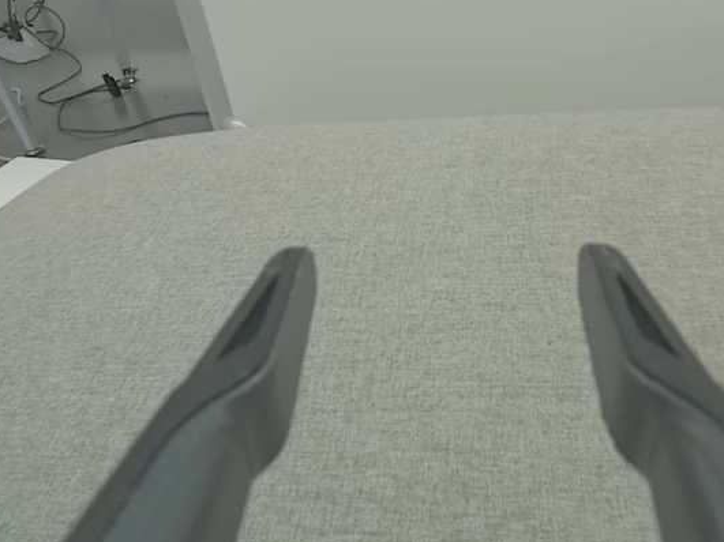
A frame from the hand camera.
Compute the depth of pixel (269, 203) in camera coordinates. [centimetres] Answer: 36.6cm
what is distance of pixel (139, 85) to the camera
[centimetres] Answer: 161.7cm
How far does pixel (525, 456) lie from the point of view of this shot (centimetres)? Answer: 21.7cm
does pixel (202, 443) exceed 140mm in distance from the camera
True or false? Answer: false
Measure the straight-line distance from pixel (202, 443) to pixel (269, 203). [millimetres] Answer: 300mm
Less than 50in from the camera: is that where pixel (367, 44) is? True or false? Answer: true
